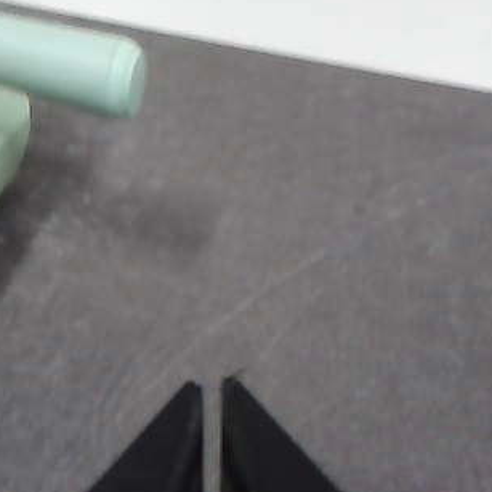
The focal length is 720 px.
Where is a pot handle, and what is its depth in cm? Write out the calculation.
Pixel: (42, 53)
Endpoints: (29, 91), (45, 21)
Size in the image = sqrt((45 - 29)^2 + (91 - 21)^2) = 72 px
Physical size ≈ 3.0 cm
Distance = focal length * physical size / size in the image = 720 * 3.0 / 72 = 30.0 cm
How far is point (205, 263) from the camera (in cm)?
38.1
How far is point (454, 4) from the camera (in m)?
0.660
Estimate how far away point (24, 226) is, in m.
0.384
